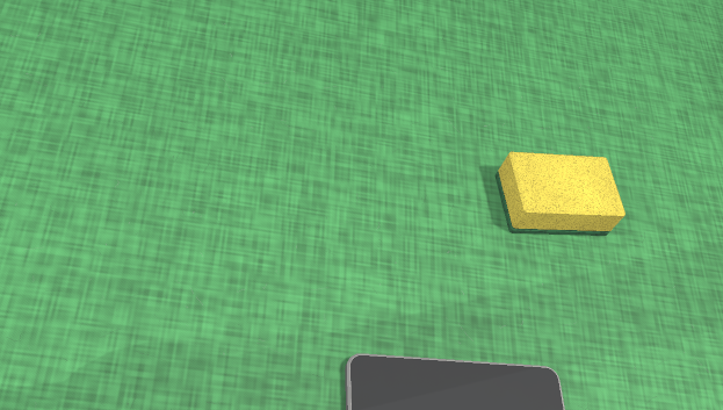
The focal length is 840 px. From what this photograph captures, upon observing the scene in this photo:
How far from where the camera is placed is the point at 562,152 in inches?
27.79

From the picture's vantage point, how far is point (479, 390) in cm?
55.2

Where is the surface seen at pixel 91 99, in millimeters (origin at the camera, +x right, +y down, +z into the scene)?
(-196, -76, 616)

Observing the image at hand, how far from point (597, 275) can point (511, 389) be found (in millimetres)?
135

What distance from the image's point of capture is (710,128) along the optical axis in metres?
0.771

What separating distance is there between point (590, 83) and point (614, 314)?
23.8cm

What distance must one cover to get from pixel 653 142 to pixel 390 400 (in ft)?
1.197

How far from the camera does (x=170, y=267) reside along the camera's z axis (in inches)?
21.89

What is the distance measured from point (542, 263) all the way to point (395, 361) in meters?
0.155

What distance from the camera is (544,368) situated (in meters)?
0.574

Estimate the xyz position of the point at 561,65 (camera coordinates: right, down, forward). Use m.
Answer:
(0.182, -0.127, 0.767)

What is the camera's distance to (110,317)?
52.7cm

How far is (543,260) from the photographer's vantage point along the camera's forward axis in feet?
2.089

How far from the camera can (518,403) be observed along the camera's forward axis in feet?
1.817

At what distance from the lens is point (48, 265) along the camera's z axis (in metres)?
0.536

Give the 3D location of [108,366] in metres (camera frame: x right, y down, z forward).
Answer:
(-0.153, 0.097, 0.509)
